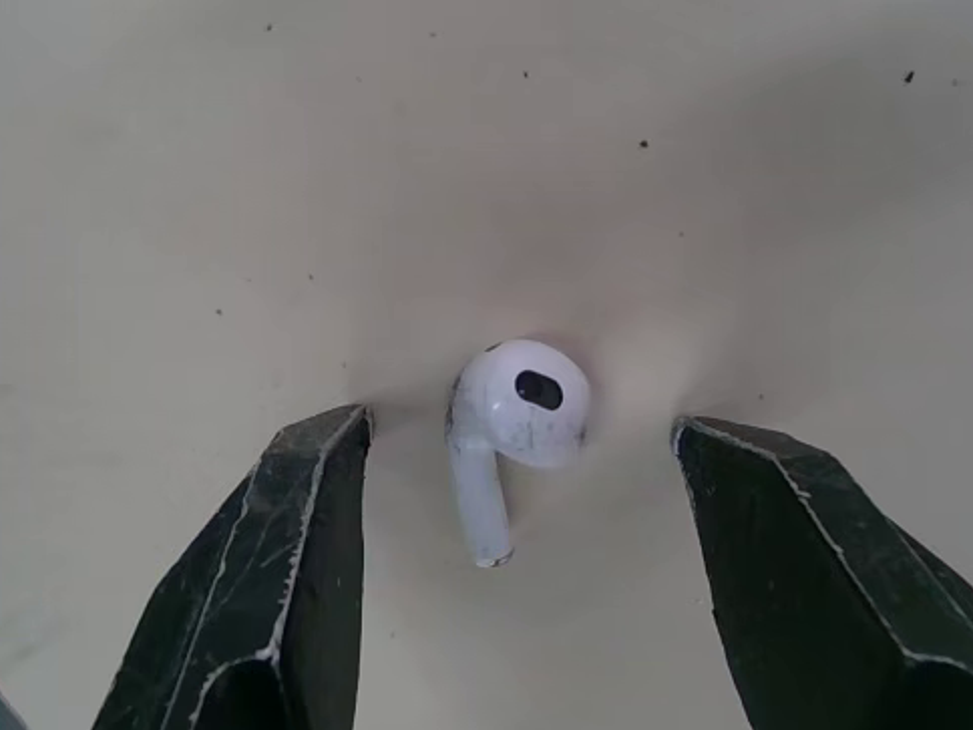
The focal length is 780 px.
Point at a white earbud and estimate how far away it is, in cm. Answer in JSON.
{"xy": [517, 401], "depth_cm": 9.3}
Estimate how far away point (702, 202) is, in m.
0.099
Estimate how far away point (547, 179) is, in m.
0.099
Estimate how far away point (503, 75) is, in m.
0.096
